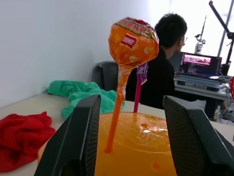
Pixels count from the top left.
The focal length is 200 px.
[request] Tell me the distance from the viewpoint to the orange lollipop at pixel (x=132, y=41). Round it.
[reply] 4 inches
[request] The spot at pixel (x=8, y=153) vs the spot at pixel (x=171, y=115), which is nearer the lens?
1: the spot at pixel (x=171, y=115) 2: the spot at pixel (x=8, y=153)
[reply] 1
[request] Find which of the spot at pixel (x=1, y=144) and the spot at pixel (x=77, y=130) lies farther from the camera.
1: the spot at pixel (x=77, y=130) 2: the spot at pixel (x=1, y=144)
[reply] 2
[request] How far off is the spot at pixel (x=27, y=166) from whoever took this picture?
1: 15 inches 2: 9 inches
[reply] 1
[request] Check whether the distance from the camera to the spot at pixel (x=124, y=82) is below 6 inches.
1: No 2: Yes
[reply] 2
[request] How far into the scene is the spot at pixel (x=192, y=129), counting from the camera?
1: 3 inches 2: 6 inches
[reply] 1
[request] What is the direct line distance between the spot at pixel (x=192, y=129) and the spot at pixel (x=27, y=166)?
1: 29 inches 2: 54 inches 3: 16 inches 4: 9 inches
[reply] 3
